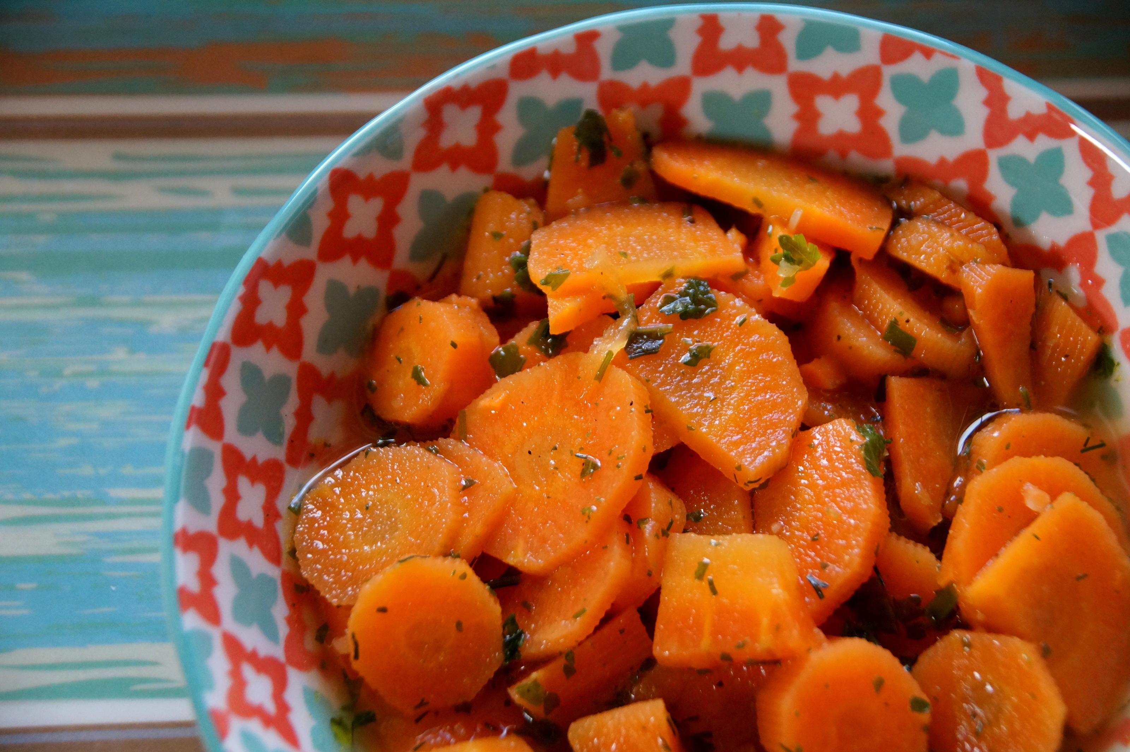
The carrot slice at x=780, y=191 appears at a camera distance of 15.5 cm.
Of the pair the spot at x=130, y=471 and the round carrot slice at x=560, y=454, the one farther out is the spot at x=130, y=471.
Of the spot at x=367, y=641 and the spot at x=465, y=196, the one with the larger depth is the spot at x=465, y=196.
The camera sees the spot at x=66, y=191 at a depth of 19.2 cm.
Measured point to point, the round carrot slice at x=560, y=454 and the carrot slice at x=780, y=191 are 5.3 cm apart.
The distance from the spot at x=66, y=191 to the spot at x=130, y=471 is 5.8 cm.
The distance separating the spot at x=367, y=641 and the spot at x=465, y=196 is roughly 7.1 cm.
